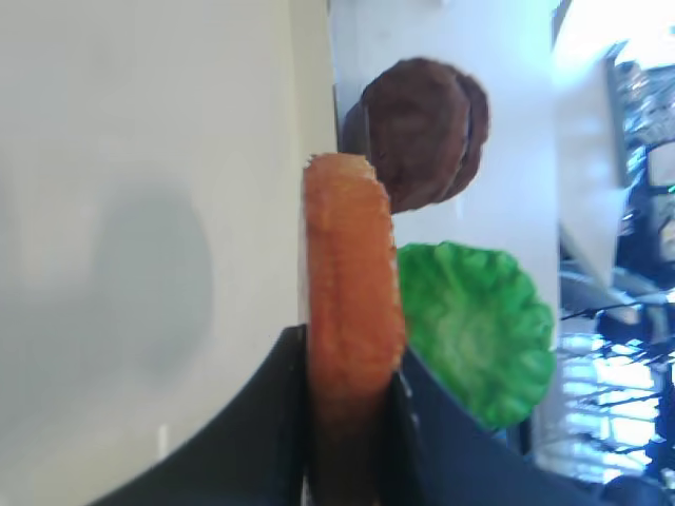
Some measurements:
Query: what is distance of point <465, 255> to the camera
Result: About 311 mm from the camera.
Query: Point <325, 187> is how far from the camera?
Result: Its depth is about 98 mm.
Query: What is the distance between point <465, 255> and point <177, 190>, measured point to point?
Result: Somewhere around 169 mm.
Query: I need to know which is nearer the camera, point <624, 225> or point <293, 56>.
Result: It looks like point <293, 56> is nearer.
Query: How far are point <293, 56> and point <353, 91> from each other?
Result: Just about 42 mm.
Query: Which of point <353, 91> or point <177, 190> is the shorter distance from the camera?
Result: Point <177, 190>, I think.
